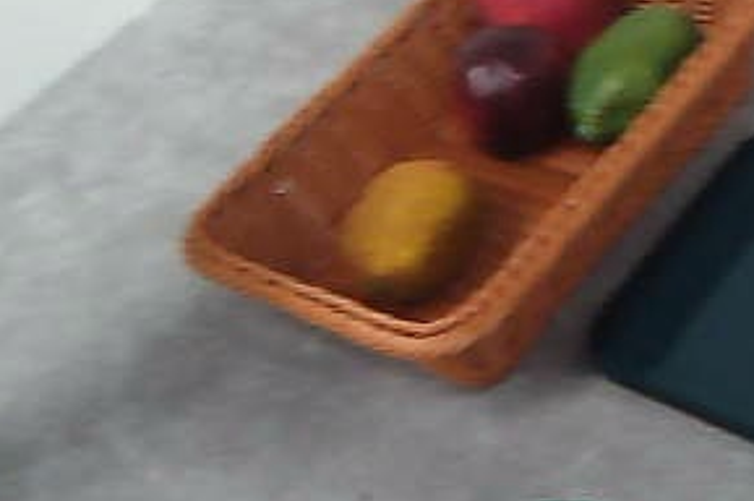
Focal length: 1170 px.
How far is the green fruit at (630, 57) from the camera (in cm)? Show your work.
Actual span ≈ 7.1 cm
Endpoints: (575, 124), (672, 8)
Span in the image = sqrt((672 - 575)^2 + (124 - 8)^2) = 151 px
Depth = focal length * actual span / span in the image = 1170 * 7.1 / 151 = 55.0 cm
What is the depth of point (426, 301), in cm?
53.8
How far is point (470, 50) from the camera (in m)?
0.570
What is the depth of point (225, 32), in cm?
81.2
